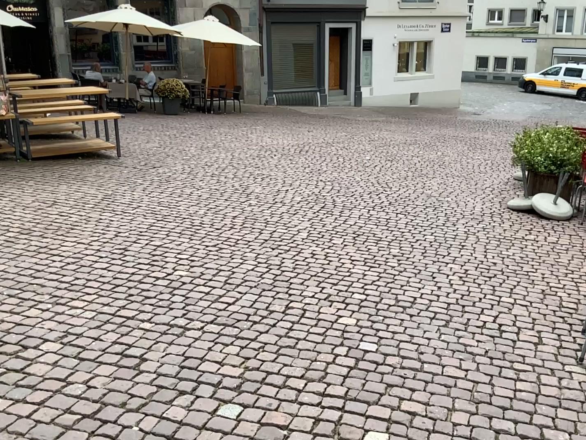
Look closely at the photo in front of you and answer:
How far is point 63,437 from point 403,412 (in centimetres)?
135

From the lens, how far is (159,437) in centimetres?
251

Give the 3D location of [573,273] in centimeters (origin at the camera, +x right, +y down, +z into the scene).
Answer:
(206, 39, 474)

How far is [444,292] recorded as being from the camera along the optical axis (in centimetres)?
420

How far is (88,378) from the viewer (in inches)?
115

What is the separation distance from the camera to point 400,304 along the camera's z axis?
396 centimetres

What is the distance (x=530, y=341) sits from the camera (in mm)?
3514

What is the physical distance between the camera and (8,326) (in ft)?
11.2

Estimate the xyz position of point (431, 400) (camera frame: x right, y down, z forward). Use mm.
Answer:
(610, 795, 2866)

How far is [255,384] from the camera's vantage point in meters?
2.94

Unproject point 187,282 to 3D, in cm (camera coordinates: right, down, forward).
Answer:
(-66, 39, 414)

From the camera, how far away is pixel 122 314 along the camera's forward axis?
3623mm

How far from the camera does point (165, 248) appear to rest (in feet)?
15.7

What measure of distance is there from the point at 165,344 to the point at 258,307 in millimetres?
694
